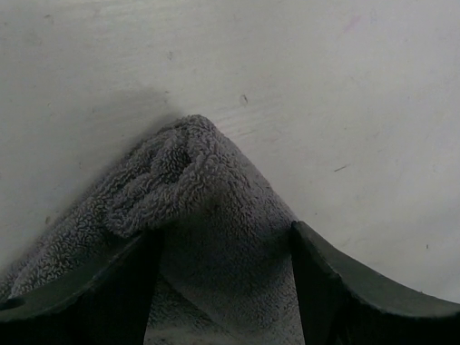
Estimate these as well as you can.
fingertip distance (the grey towel near [224, 319]) - 44 mm
